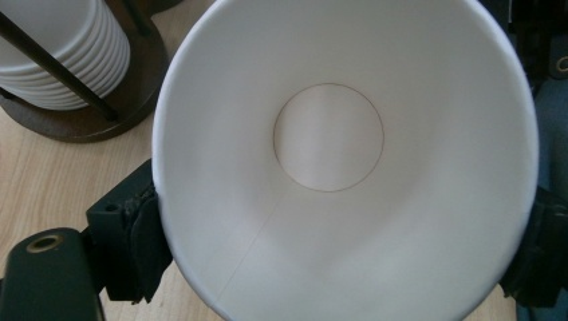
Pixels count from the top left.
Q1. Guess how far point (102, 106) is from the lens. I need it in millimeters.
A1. Roughly 166 mm.

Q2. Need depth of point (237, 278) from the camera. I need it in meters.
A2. Roughly 0.07 m.

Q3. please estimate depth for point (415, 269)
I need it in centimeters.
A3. Roughly 7 cm.

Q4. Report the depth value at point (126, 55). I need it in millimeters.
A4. Roughly 188 mm.

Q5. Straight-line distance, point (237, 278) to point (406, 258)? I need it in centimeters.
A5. Roughly 4 cm.

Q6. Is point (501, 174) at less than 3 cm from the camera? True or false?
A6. False.

